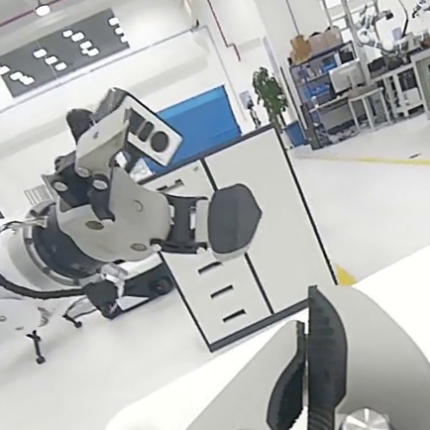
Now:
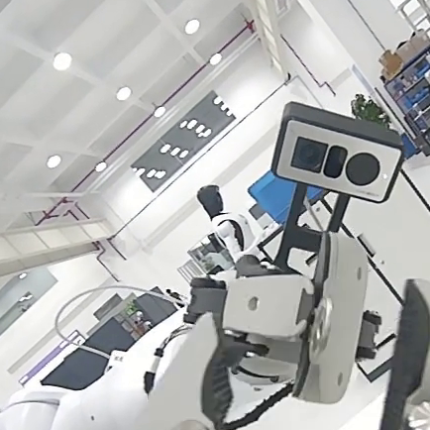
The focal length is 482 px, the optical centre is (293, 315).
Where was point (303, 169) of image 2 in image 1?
moved
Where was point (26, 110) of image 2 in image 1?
out of view
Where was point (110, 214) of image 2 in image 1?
out of view
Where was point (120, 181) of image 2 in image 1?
out of view
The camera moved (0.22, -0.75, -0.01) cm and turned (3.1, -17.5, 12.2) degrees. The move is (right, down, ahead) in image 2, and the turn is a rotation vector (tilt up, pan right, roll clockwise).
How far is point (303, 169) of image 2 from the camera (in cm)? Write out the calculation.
Same point in image 1: it moved, so can't triangulate
Depth by eye ≈ 29.6 cm
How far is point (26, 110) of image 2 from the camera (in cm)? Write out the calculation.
Same point in image 1: out of view, so can't triangulate
Depth by eye ≈ 515.1 cm
